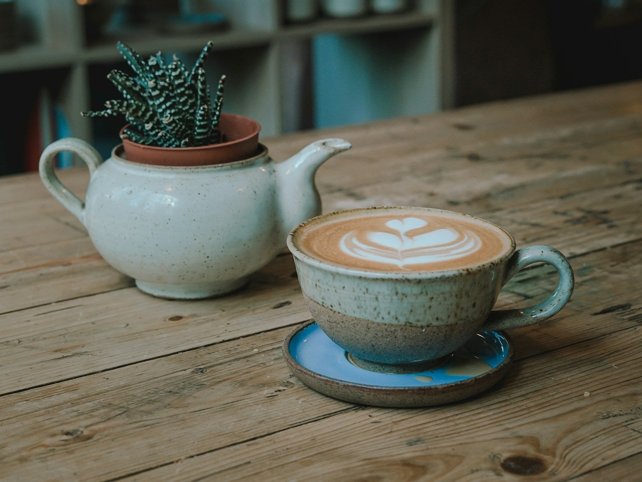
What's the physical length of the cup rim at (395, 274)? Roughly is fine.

I'd say 0.11 meters.

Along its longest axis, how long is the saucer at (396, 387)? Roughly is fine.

Probably 0.12 meters.

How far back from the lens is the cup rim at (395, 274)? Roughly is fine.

About 0.66 meters from the camera.

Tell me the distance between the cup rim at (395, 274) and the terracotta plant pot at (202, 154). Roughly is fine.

Around 0.21 meters.

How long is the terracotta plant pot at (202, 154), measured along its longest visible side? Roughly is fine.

I'd put the terracotta plant pot at (202, 154) at 0.08 meters.

